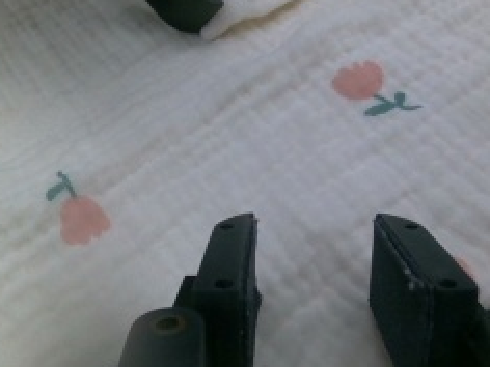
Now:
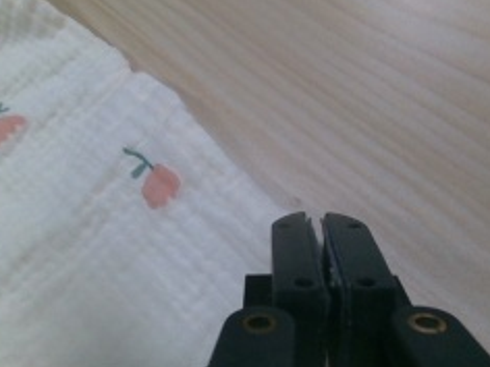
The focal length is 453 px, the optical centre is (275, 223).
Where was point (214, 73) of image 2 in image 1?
out of view
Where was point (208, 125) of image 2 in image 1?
out of view
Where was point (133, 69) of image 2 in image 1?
out of view
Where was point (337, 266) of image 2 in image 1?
on the gripper
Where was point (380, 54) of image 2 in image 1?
out of view
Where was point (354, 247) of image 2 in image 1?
on the gripper
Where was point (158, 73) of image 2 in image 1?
out of view
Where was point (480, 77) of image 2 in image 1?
out of view
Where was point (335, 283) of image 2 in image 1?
on the gripper
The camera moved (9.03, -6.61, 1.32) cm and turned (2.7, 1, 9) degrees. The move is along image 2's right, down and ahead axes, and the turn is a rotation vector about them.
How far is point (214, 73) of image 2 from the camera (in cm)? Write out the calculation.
Match in image 1: out of view, so can't triangulate
Estimated depth ≈ 17.6 cm
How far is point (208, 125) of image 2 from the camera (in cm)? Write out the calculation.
Match in image 1: out of view, so can't triangulate
Estimated depth ≈ 16.3 cm
